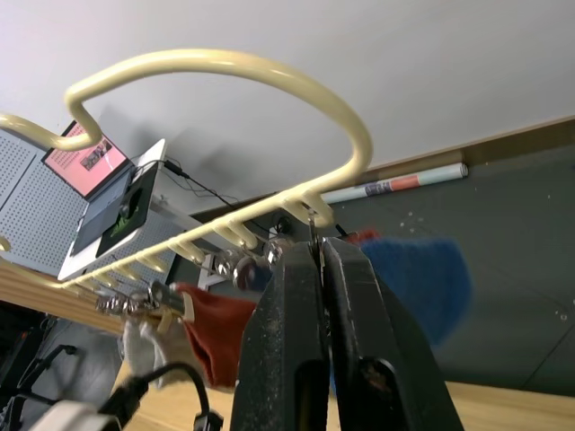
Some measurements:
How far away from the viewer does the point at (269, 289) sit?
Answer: About 76 mm.
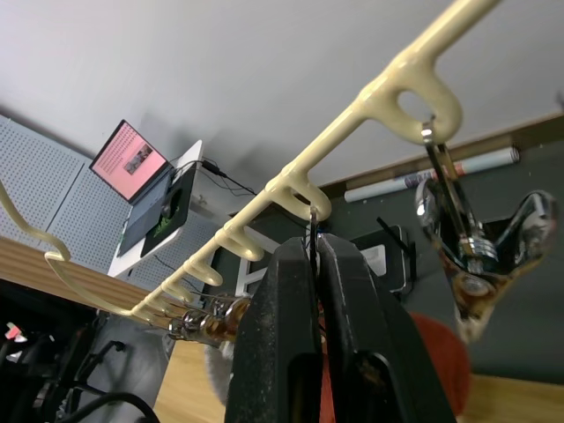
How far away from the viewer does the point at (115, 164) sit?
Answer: About 1200 mm.
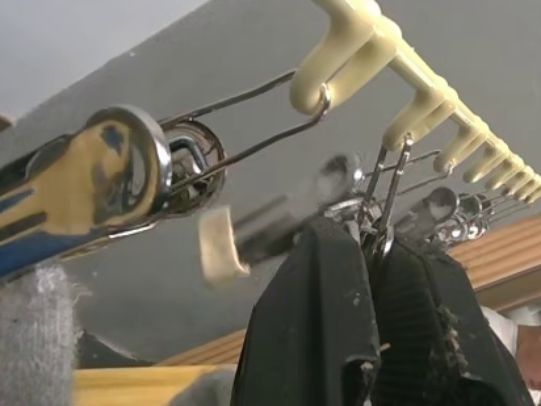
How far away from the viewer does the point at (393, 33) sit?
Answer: About 99 mm.
